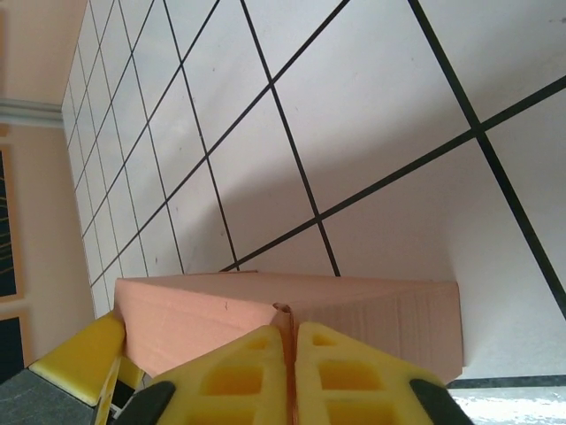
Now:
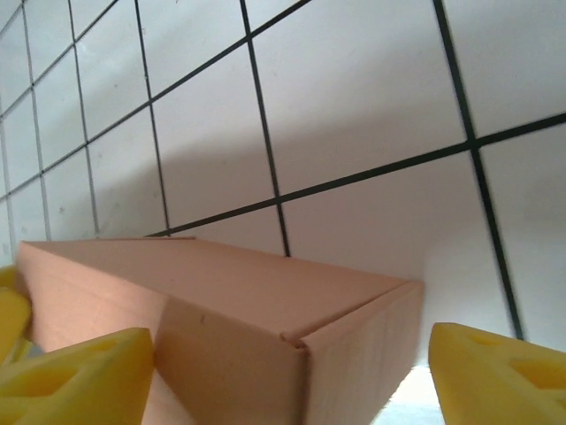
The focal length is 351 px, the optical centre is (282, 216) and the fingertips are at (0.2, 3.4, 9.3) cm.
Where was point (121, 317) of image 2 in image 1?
[177, 318]
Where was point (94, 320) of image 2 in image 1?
[161, 326]
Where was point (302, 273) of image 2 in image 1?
[339, 282]
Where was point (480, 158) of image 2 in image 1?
[489, 140]
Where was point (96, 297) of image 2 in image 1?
[163, 308]
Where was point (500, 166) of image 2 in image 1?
[505, 145]
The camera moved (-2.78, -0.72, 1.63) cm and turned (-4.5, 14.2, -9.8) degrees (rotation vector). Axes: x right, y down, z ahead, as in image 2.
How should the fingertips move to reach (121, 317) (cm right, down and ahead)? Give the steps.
Match in image 1: (177, 318)
Lens distortion: small
Corrected for the turn = (177, 318) rotated by (4.5, -14.2, 9.8) degrees = (60, 270)
Shift in x = 60 - 121 = -61 px
Pixels from centre = 60 - 282 = -222 px
Depth = (focal length · move right - pixels from centre · move ahead) / shift = (351 · (-2.78) - (-222) · 1.63) / (-61) = (-975.78 - (-361.86)) / (-61) = -613.92 / (-61) = 10.1 cm
Right of the camera = (x - centre x) · depth / focal length = (121 - 282) · 10.1 / 351 = -4.6 cm
Down from the camera = (y - centre y) · depth / focal length = (317 - 216) · 10.1 / 351 = 2.9 cm
Offset = (right, down, depth) - fingertips = (-4.6, 2.9, 10.1) - (0.2, 3.4, 9.3) = (-4.8, -0.5, 0.8) cm
Between the fingers? maybe
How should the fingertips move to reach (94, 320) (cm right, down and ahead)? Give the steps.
Match in image 1: (161, 326)
Lens distortion: small
Corrected for the turn = (161, 326) rotated by (4.5, -14.2, 9.8) degrees = (39, 277)
Shift in x = 39 - 94 = -55 px
Pixels from centre = 39 - 282 = -243 px
Depth = (focal length · move right - pixels from centre · move ahead) / shift = (351 · (-2.78) - (-243) · 1.63) / (-55) = (-975.78 - (-396.09)) / (-55) = -579.69 / (-55) = 10.5 cm
Right of the camera = (x - centre x) · depth / focal length = (94 - 282) · 10.5 / 351 = -5.6 cm
Down from the camera = (y - centre y) · depth / focal length = (320 - 216) · 10.5 / 351 = 3.1 cm
Offset = (right, down, depth) - fingertips = (-5.6, 3.1, 10.5) - (0.2, 3.4, 9.3) = (-5.8, -0.3, 1.2) cm
Between the fingers? no
